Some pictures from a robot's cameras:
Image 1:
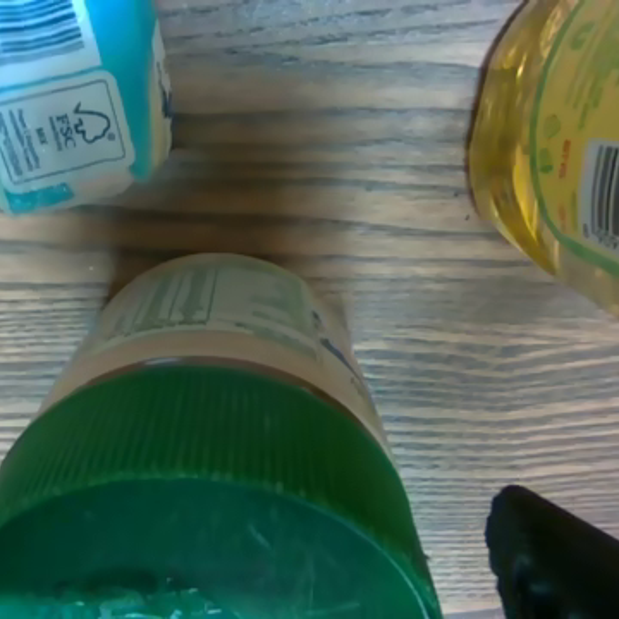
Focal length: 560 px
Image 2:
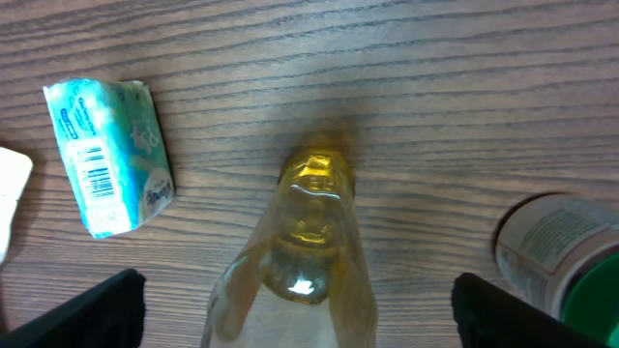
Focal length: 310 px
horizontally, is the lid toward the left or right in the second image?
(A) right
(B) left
A
